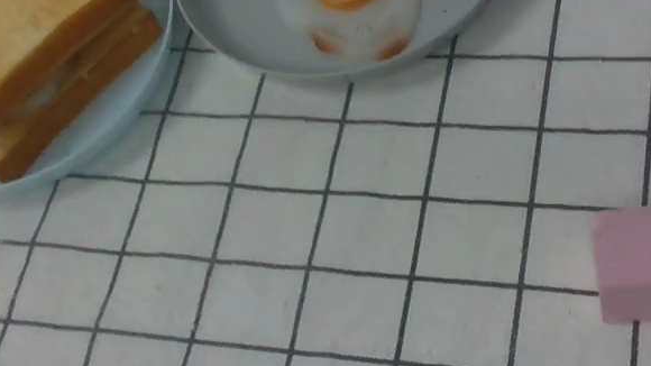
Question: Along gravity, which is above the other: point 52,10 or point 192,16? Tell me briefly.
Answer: Of point 52,10 and point 192,16, point 52,10 is higher.

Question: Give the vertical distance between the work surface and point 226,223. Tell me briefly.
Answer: Relative to the work surface, the height of point 226,223 is 0.0 cm.

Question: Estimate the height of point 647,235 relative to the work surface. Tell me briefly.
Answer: Measured up from the work surface, point 647,235 is at 3.7 cm.

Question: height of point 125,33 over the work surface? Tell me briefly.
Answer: Relative to the work surface, the height of point 125,33 is 1.9 cm.

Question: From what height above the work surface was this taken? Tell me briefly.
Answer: The camera is 39.3 cm above the work surface.

